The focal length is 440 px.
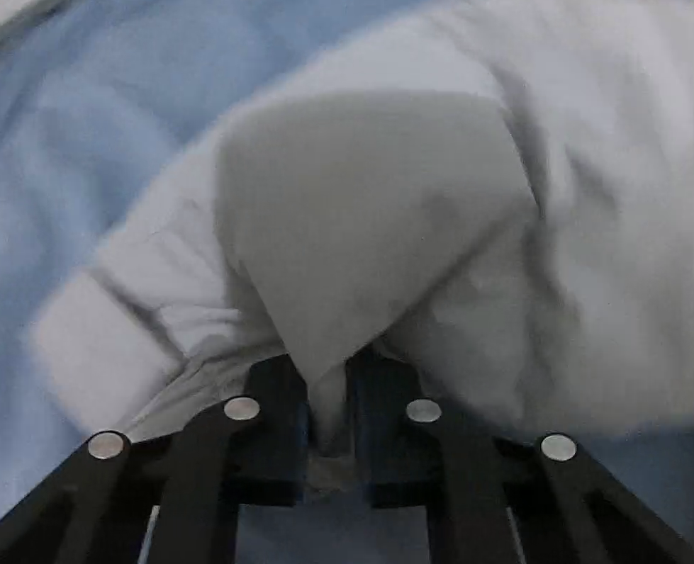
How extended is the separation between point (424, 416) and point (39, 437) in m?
0.186

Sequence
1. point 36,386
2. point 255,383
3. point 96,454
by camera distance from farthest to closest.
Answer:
point 36,386, point 255,383, point 96,454

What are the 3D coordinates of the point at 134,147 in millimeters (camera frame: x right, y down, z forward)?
(-130, -80, 238)

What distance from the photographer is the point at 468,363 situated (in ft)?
0.401

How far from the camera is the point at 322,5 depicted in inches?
11.43

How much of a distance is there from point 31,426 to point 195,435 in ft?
0.527

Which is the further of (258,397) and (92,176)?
(92,176)

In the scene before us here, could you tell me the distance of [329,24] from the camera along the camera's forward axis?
10.80 inches

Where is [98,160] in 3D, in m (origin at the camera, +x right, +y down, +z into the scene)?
(-0.157, -0.073, 0.237)

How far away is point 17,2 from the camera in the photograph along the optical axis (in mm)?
337

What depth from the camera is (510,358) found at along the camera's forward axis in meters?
0.122

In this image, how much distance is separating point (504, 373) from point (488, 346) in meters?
0.010

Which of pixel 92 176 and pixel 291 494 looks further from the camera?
pixel 92 176

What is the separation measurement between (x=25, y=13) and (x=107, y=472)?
0.567m

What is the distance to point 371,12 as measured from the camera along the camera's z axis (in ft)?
0.914

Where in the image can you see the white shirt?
(578,207)

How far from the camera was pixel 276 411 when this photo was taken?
0.087 m

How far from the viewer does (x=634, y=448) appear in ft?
0.455
